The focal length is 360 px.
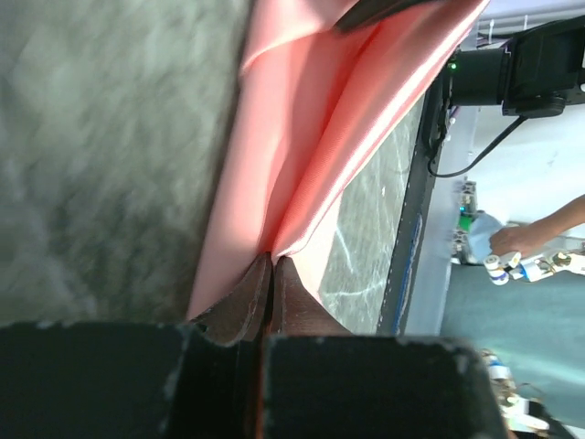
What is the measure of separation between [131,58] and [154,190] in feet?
0.12

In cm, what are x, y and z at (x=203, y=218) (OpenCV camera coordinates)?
(-3.2, -0.1, 13.0)

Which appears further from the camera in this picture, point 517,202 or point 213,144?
point 517,202

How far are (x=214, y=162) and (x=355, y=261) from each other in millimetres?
170

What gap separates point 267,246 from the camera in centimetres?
14.1

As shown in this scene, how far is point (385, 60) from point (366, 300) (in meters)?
0.22

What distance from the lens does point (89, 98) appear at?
3.54 inches

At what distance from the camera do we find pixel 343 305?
26.4cm

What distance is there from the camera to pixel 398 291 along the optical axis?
1.310 ft

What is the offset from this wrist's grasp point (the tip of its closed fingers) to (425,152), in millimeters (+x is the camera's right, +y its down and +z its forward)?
(162, -99, 266)

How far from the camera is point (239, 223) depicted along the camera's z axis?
127 mm

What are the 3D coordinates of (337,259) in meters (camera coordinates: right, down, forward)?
(0.031, 0.025, 0.243)

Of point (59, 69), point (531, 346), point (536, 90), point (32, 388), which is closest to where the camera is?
point (32, 388)

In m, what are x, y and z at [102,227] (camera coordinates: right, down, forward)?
(-0.052, 0.002, 0.098)

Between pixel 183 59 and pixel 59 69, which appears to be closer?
pixel 59 69

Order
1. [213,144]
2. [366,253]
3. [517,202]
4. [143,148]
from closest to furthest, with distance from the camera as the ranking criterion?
[143,148]
[213,144]
[366,253]
[517,202]

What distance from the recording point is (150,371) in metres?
0.03

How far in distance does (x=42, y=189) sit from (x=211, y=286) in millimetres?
61

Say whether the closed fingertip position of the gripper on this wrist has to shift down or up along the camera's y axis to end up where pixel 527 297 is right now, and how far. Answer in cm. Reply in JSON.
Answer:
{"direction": "down", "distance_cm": 17.0}

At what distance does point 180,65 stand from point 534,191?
5.904ft

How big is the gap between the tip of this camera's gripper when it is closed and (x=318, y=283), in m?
0.05

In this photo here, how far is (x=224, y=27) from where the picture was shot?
0.13 metres

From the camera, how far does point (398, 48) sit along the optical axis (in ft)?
0.44

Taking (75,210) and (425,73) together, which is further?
(425,73)

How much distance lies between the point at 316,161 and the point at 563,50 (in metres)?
0.35

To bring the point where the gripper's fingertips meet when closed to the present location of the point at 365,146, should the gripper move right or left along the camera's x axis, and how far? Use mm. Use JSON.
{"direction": "right", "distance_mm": 34}

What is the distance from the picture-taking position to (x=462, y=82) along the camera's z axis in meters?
0.41
